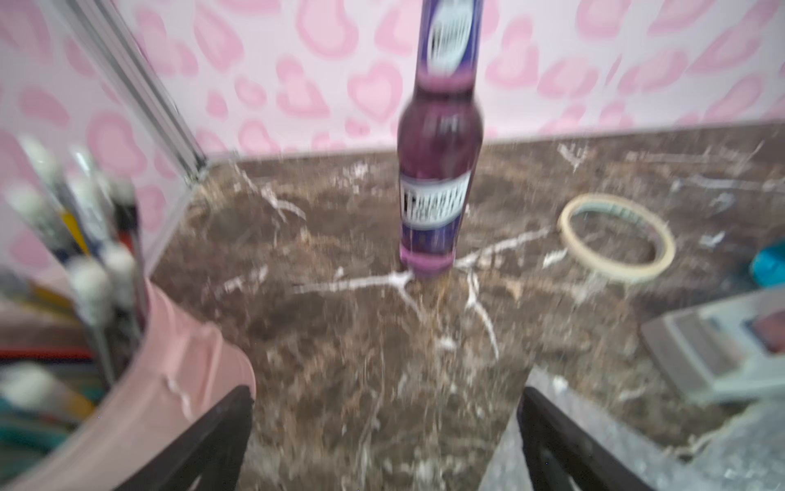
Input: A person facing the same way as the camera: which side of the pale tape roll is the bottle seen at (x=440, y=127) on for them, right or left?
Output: left
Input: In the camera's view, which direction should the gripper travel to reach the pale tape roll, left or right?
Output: right
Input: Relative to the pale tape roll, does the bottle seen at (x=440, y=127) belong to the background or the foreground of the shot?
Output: the foreground
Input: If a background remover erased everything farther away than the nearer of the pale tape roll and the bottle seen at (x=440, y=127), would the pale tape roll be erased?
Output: yes
